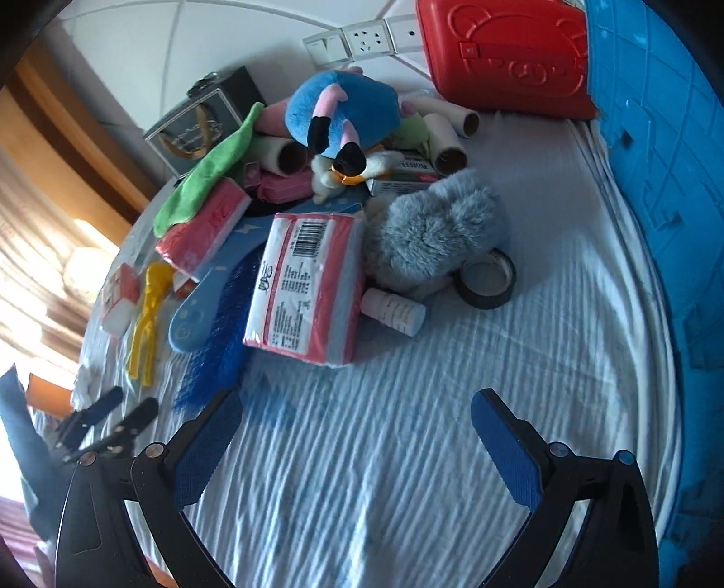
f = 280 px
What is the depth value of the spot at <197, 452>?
about 6.9 centimetres
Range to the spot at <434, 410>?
about 21.2 centimetres
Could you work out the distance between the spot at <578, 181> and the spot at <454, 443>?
about 32.0 centimetres
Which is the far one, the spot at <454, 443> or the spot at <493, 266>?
the spot at <493, 266>
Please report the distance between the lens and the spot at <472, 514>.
about 16.4 centimetres
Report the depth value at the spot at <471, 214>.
about 18.8 centimetres
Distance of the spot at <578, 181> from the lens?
about 23.1 centimetres
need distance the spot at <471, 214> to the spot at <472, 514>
about 23.6 centimetres
